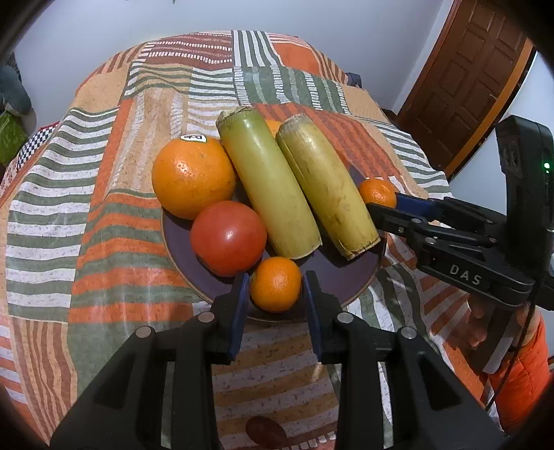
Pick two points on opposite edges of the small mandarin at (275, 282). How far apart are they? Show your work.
Physical size ≈ 3.3 cm
Edges: (273, 312), (278, 256)
Size in pixels = sqrt((278 - 273)^2 + (312 - 256)^2) = 56 px
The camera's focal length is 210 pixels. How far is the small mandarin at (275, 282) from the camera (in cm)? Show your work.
Depth = focal length * physical size / size in pixels = 210 * 3.3 / 56 = 12.4 cm
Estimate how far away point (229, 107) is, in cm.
26.0
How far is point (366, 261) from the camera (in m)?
0.158
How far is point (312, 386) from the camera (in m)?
0.108
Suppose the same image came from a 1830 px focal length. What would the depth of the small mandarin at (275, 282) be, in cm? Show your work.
Depth = focal length * physical size / size in pixels = 1830 * 3.3 / 56 = 107.8 cm
